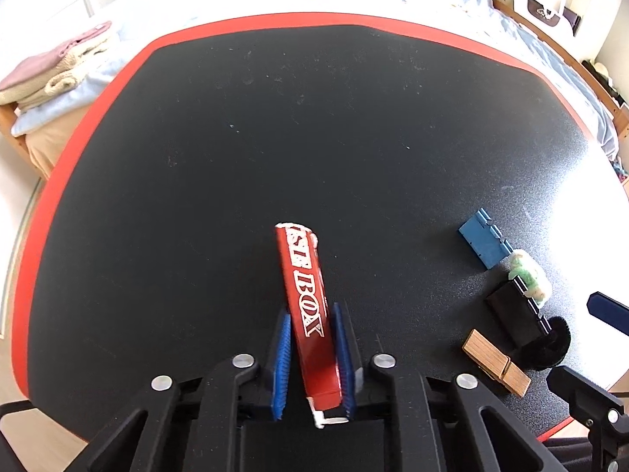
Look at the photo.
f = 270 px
[request] With the camera turning leftward, would whatever is at the centre of the current view leave the shot later or earlier than the blue clip at (484, 235)?
[reply] Later
[request] Where would you grab the blue clip at (484, 235), its left or right side, to pull it in toward the middle of the image?
[reply] Left
